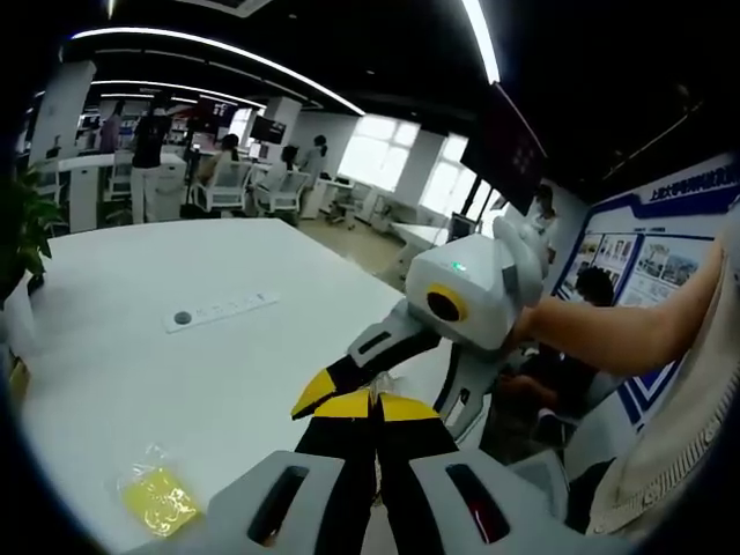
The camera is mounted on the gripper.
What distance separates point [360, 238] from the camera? ~4401 mm
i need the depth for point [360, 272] ~950 mm
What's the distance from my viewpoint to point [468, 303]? ~122 mm
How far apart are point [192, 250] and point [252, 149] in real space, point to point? ~3229 mm
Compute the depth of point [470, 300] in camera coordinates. ~121 mm
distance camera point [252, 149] ~2975 mm
